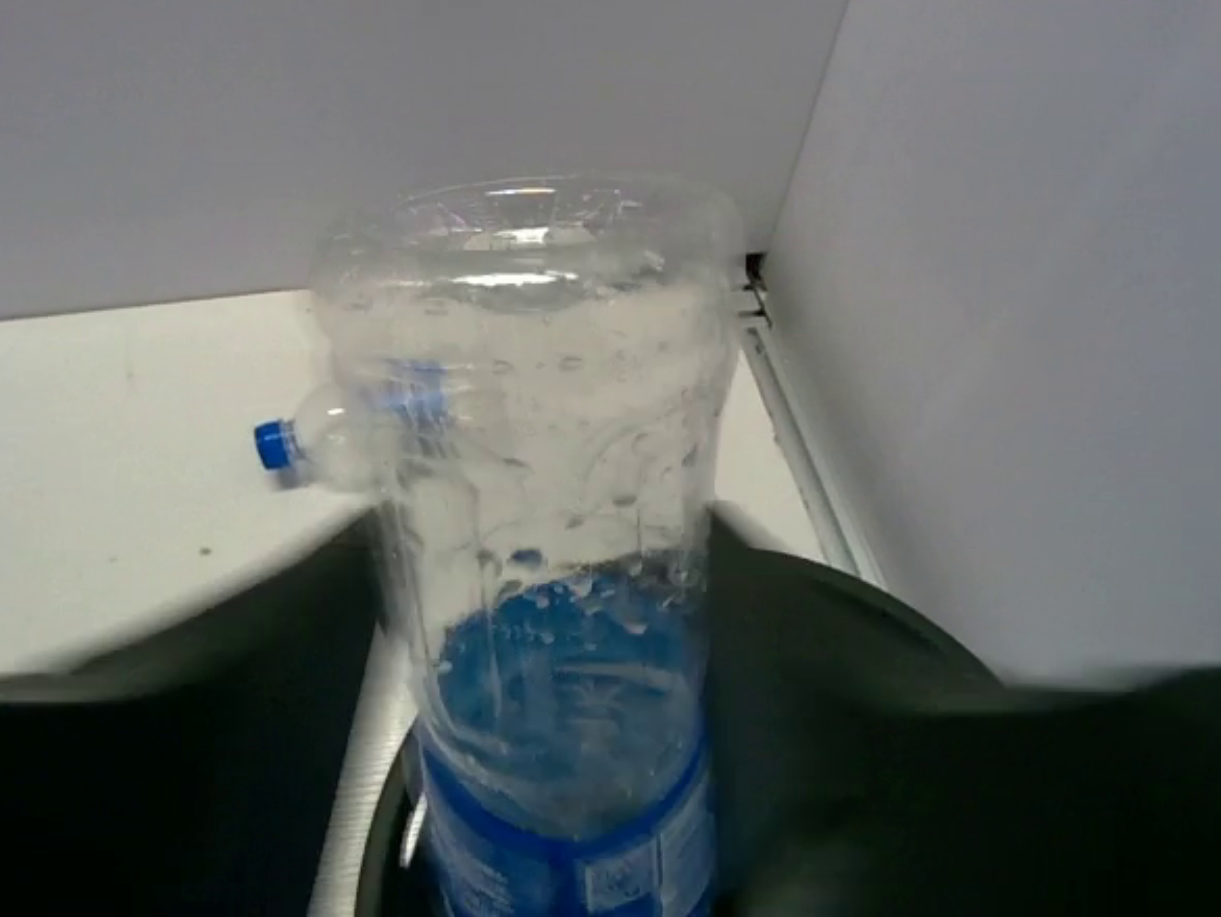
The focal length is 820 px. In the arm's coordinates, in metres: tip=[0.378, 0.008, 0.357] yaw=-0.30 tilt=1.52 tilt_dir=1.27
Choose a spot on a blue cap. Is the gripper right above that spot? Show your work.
Blue cap: pixel (273, 436)
Going straight down, the gripper lands at: (542, 849)
Error right in the picture ~ -0.176 m
Error up in the picture ~ 0.223 m
Picture right, in the arm's axes = (cos(yaw), sin(yaw)) = (cos(-0.30), sin(-0.30)) = (0.955, -0.296)
Picture up, in the arm's axes = (-sin(yaw), cos(yaw)) = (0.296, 0.955)
Move = error right * picture right + error up * picture up = -0.176 * (0.955, -0.296) + 0.223 * (0.296, 0.955) = (-0.102, 0.265) m
Goal = tip + move = (0.378, 0.008) + (-0.102, 0.265) = (0.276, 0.273) m
Distance to move = sqrt((-0.102)**2 + 0.265**2) = 0.284 m
Lined up (within 0.02 m)? 0.284 >= 0.02, so no
